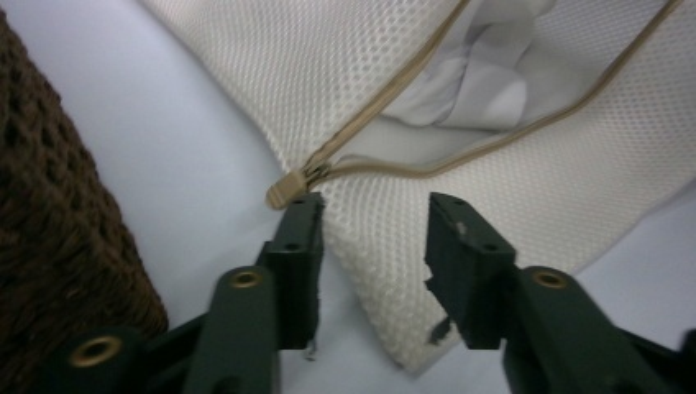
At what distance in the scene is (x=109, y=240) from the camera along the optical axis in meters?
0.11

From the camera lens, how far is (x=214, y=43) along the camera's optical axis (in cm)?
20.1

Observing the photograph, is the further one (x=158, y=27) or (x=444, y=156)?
(x=158, y=27)

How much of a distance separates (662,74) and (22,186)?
282 millimetres

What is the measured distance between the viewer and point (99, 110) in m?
0.19

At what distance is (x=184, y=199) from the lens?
16.3 centimetres

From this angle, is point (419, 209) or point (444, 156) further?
point (444, 156)

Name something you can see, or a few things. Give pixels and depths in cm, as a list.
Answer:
- white cloth (483, 84): 19.5 cm

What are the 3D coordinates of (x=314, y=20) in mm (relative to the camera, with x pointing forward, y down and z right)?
(175, -87, -17)

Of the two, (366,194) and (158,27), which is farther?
(158,27)

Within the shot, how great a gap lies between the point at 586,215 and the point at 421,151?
0.09 meters

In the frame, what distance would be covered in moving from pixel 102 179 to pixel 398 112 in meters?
0.15

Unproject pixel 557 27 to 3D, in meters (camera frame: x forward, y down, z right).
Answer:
(0.256, -0.123, 0.151)

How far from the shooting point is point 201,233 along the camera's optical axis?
5.98 inches

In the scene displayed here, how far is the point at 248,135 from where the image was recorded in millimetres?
195

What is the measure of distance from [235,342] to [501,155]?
176 mm

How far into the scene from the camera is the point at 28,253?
6.8 cm

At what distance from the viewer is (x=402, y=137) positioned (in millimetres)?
198
